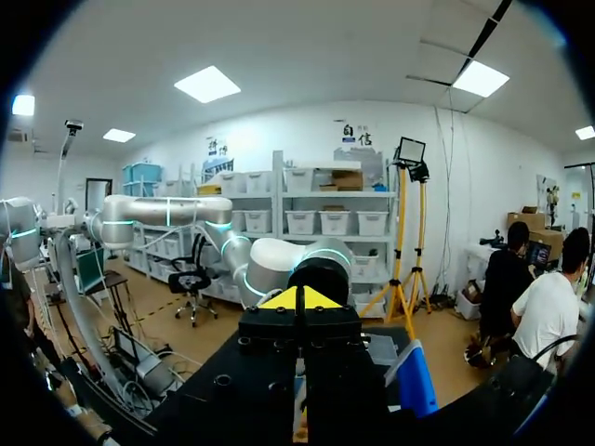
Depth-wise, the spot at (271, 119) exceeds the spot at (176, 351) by 4.2 ft.
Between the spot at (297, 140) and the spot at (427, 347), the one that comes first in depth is the spot at (427, 347).
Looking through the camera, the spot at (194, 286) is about 5.4 ft away.
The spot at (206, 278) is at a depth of 6.0 ft.
